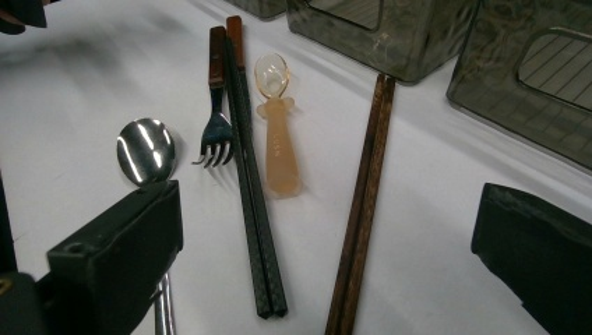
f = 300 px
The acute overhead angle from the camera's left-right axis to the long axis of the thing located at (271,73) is 82 degrees.
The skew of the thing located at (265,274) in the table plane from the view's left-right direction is 79 degrees.
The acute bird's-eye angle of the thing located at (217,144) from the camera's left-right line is 84 degrees.
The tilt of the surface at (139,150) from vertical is 65 degrees.
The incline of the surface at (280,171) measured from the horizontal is 22 degrees.
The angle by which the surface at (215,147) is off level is 7 degrees.
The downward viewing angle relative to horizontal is 49 degrees.
